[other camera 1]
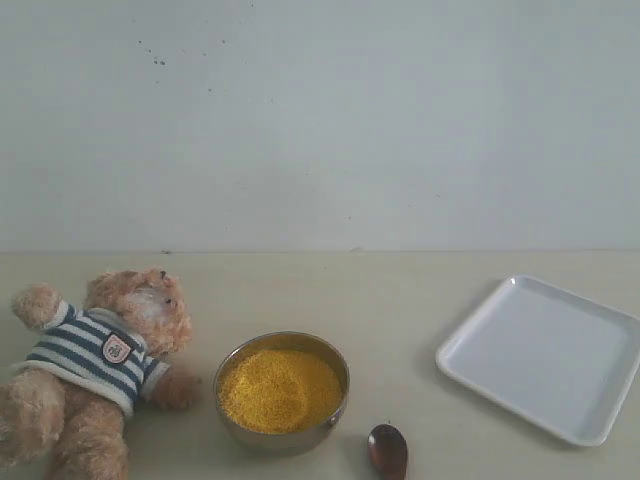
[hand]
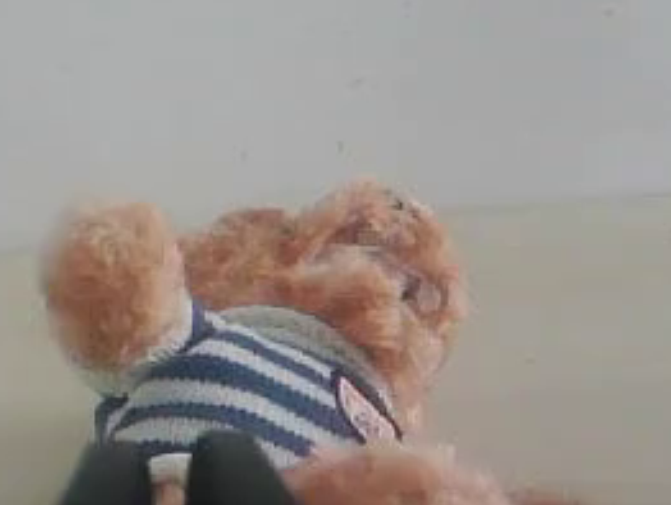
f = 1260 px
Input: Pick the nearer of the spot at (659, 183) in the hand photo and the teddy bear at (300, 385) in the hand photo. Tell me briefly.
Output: The teddy bear at (300, 385) in the hand photo is in front.
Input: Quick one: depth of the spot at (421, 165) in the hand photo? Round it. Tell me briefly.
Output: It's 76 cm away.
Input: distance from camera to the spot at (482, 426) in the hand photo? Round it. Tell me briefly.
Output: It's about 54 cm away.
